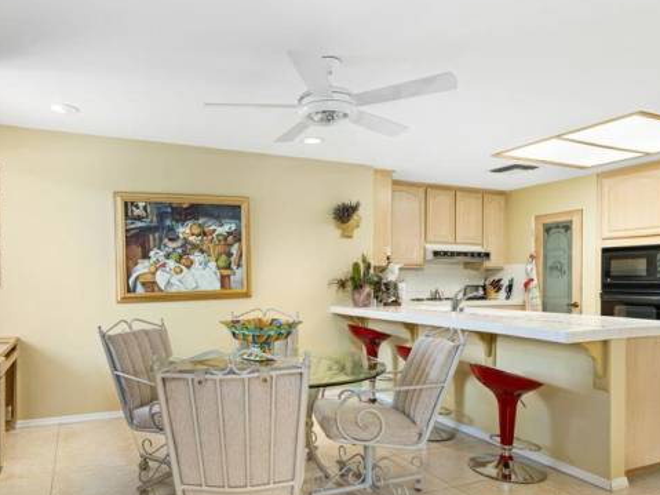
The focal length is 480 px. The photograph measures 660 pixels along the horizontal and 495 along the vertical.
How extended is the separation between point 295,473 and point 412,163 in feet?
12.9

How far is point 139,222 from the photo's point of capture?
13.0 ft

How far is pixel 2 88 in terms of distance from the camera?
2907mm

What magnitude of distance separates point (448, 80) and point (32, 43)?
6.76ft

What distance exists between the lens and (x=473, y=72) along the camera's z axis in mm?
2951

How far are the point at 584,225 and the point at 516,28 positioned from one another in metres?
3.96

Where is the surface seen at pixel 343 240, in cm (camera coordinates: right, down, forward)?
(12, -6, 505)

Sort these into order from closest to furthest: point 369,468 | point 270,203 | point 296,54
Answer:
1. point 296,54
2. point 369,468
3. point 270,203

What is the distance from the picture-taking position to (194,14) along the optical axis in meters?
2.20

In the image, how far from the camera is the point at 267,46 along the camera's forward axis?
251cm

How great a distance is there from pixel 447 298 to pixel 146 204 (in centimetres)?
412

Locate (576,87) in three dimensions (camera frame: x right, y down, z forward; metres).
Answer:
(1.49, -0.97, 3.20)

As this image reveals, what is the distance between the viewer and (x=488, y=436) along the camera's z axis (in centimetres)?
347

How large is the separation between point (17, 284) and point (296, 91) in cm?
263

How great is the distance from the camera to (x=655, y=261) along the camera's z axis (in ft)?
16.5

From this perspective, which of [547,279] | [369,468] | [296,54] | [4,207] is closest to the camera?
[296,54]

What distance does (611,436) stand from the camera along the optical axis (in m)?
2.75

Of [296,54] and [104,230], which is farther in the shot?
[104,230]

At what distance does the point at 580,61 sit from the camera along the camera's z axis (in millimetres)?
2838

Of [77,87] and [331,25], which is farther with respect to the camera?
[77,87]

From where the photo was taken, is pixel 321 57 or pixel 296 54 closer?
pixel 296 54

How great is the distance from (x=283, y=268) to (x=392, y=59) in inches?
95.3

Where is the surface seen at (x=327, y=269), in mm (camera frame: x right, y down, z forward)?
(-52, 237, 4927)
